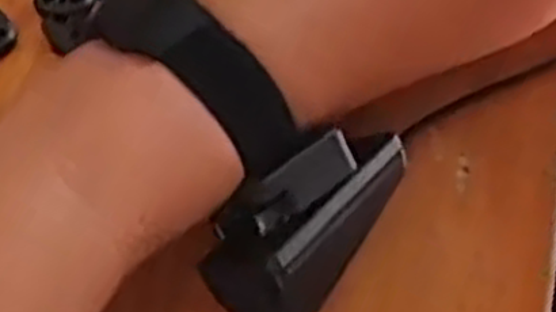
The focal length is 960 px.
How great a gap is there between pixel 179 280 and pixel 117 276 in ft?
0.217

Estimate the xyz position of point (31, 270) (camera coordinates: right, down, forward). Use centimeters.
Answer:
(-6.1, 2.8, 23.4)

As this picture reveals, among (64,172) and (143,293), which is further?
(143,293)

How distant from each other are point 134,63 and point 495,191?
145 mm

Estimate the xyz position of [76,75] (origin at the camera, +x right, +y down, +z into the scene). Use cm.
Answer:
(-5.4, -2.1, 25.1)

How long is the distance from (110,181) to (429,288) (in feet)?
0.413

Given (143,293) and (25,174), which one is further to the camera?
(143,293)

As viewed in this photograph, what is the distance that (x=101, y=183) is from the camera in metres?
0.241

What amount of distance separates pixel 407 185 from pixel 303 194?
7.3 cm

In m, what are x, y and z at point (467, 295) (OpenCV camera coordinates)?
(0.061, 0.045, 0.322)

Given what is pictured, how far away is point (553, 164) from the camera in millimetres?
344

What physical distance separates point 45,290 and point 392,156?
0.387 feet

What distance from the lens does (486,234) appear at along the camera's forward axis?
1.087ft

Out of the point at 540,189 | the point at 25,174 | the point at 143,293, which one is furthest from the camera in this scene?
the point at 540,189

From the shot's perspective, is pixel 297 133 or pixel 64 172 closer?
pixel 64 172

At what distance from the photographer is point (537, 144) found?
0.345 metres

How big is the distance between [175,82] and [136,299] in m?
0.087

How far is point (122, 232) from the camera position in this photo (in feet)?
0.797

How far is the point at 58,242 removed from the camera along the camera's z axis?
0.777 ft

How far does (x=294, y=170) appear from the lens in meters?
0.269

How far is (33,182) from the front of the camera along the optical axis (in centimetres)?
23.8

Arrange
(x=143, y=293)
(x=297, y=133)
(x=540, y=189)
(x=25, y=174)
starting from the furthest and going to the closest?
(x=540, y=189)
(x=143, y=293)
(x=297, y=133)
(x=25, y=174)

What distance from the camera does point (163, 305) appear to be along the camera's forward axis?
1.005 feet
